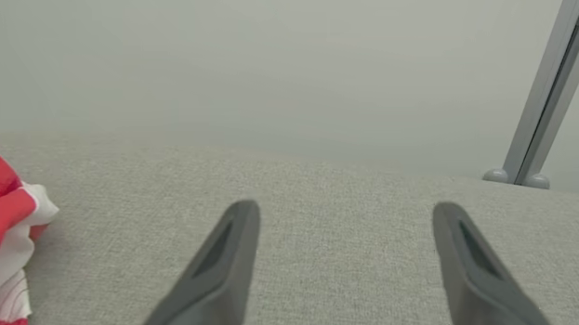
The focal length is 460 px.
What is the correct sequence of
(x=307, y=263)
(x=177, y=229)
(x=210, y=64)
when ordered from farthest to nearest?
(x=210, y=64) → (x=177, y=229) → (x=307, y=263)

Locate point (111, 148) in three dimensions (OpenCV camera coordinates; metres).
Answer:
(-0.151, -0.012, 0.418)

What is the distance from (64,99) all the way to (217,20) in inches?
11.32

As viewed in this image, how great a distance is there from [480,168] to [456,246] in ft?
2.191

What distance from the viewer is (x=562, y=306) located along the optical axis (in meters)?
0.248

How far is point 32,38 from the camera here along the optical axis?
72.4 centimetres

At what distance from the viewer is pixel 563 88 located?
61.6cm

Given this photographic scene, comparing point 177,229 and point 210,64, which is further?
point 210,64

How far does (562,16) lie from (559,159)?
223 millimetres

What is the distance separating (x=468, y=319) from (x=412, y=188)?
30.2 centimetres

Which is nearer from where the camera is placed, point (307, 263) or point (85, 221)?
point (307, 263)

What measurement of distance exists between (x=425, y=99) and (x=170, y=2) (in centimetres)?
38.0

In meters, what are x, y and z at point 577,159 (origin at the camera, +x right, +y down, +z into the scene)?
(0.452, -0.007, 0.659)

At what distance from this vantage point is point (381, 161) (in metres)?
0.712

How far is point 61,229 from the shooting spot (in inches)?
11.87

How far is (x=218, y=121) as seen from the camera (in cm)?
73.4

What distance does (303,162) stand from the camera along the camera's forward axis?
0.403 m

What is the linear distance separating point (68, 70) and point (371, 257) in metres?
0.625

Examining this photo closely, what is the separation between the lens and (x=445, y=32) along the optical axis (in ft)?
1.991

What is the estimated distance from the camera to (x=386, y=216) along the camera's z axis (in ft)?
1.070

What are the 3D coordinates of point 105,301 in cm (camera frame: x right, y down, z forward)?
(-9.4, 7.2, 24.8)

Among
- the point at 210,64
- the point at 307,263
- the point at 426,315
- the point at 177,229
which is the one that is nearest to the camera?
the point at 426,315
